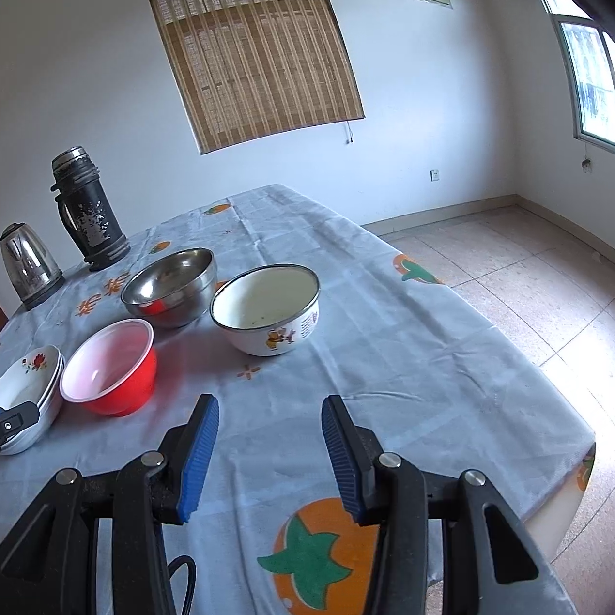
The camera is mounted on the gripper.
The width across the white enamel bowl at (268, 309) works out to 0.10 m.
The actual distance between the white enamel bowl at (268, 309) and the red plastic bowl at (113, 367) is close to 0.19 m.
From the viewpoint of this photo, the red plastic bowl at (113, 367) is 0.31 m away.
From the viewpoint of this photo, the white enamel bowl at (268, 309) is 0.33 m away.
